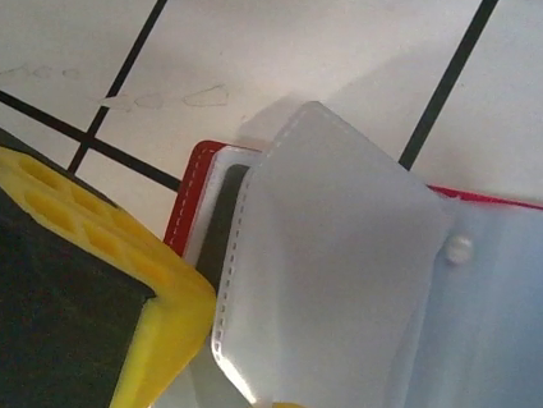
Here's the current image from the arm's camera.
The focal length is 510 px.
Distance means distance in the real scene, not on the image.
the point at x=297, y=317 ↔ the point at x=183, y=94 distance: 8.3 centimeters
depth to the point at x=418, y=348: 12.4 centimeters
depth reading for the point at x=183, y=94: 16.6 centimeters
